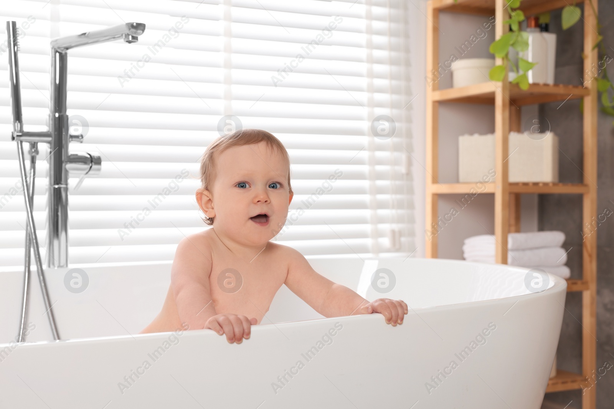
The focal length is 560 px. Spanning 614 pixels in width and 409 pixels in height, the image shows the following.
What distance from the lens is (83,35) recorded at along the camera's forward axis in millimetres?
1165

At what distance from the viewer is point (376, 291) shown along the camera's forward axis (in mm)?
1341

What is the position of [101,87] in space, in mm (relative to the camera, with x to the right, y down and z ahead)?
(-542, -309, 1481)

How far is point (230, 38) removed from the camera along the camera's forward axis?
1615 mm

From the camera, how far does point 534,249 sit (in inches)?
64.9

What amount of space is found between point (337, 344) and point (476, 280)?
626 millimetres

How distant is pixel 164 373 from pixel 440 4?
154cm

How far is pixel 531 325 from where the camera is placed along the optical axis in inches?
33.1

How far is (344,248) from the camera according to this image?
174cm

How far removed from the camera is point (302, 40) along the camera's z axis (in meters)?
1.71

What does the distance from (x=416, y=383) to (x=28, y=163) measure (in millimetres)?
1127

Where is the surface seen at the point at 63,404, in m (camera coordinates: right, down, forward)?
(-0.25, 0.20, 0.57)

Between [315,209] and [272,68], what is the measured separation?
0.44m

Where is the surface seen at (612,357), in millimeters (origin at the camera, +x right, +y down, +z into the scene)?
(947, 475, 1744)

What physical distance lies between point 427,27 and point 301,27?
43cm

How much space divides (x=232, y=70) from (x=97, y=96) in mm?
384

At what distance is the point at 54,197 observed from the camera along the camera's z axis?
4.04 ft

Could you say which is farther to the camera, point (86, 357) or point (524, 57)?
point (524, 57)

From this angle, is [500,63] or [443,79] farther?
[443,79]

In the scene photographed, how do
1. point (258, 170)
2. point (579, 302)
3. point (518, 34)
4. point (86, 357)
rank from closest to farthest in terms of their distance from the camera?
point (86, 357)
point (258, 170)
point (518, 34)
point (579, 302)

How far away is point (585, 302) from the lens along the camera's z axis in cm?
167

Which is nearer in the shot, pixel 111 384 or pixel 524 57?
pixel 111 384

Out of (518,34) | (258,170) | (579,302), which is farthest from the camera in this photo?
(579,302)
